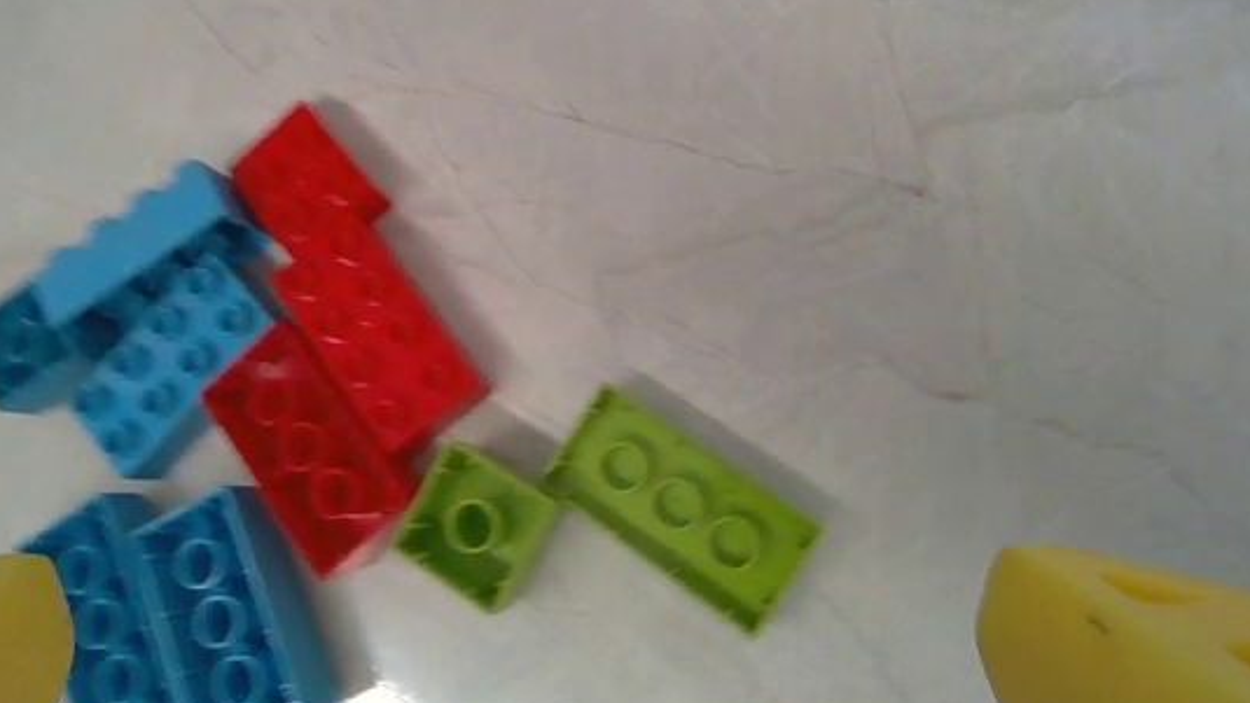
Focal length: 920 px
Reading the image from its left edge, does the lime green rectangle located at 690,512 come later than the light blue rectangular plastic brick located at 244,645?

yes

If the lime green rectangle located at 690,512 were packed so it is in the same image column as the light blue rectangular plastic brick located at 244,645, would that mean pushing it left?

yes

